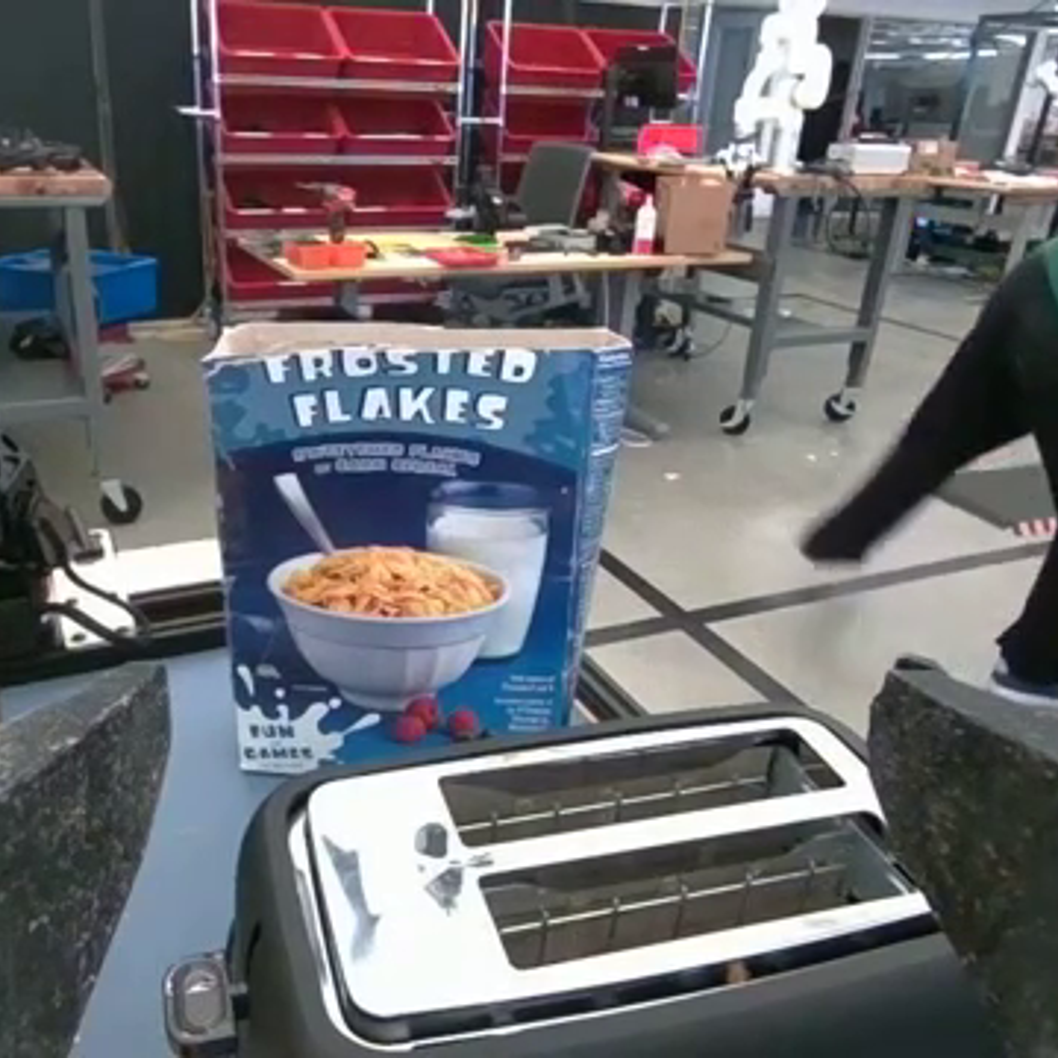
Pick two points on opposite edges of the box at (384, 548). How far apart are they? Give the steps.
True span ≈ 19.8 cm
Edges: (224, 548), (598, 548)
Span in pixels = 598 - 224 = 374 px
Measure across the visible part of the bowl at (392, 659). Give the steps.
True span ≈ 10.7 cm
Edges: (290, 630), (483, 638)
Span in pixels = sqrt((483 - 290)^2 + (638 - 630)^2) = 193 px
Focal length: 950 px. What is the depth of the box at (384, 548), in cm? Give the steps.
Distance from the camera = focal length * true span / span in pixels = 950 * 19.8 / 374 = 50.3 cm
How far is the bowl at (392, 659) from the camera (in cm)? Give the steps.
Distance from the camera = focal length * true span / span in pixels = 950 * 10.7 / 193 = 52.7 cm
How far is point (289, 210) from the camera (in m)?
3.59
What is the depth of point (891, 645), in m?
2.25
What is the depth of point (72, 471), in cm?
301.7
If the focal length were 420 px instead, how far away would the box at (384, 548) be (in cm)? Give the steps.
Distance from the camera = focal length * true span / span in pixels = 420 * 19.8 / 374 = 22.2 cm
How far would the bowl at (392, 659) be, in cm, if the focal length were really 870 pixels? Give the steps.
Distance from the camera = focal length * true span / span in pixels = 870 * 10.7 / 193 = 48.2 cm
